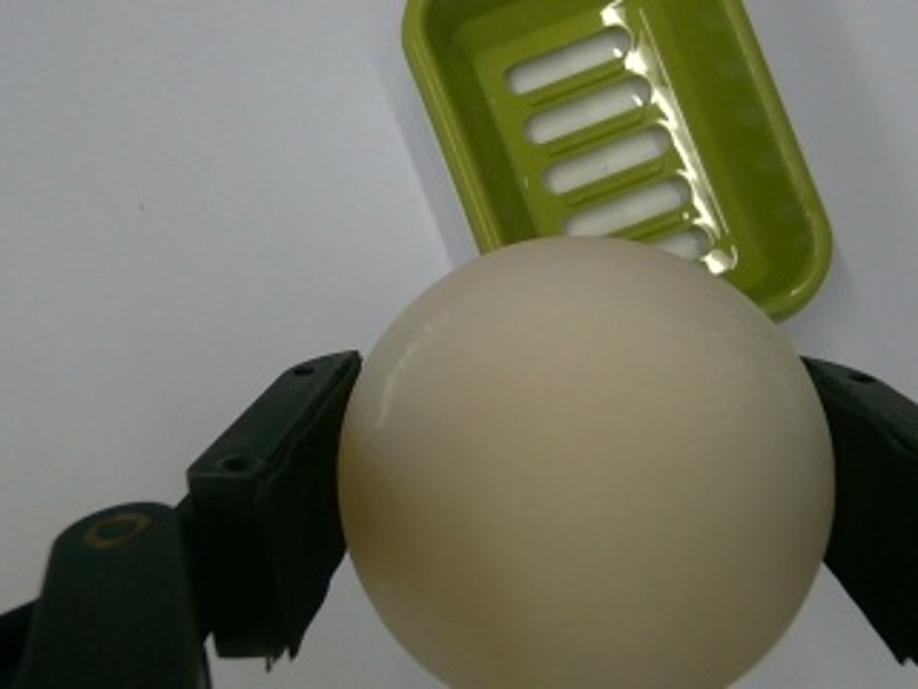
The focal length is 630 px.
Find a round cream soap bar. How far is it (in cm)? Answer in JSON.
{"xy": [589, 492], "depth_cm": 7.5}
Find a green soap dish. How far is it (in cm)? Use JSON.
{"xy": [606, 107], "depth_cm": 20.4}
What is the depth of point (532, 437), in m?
0.075
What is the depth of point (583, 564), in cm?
7.5
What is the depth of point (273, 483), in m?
0.067
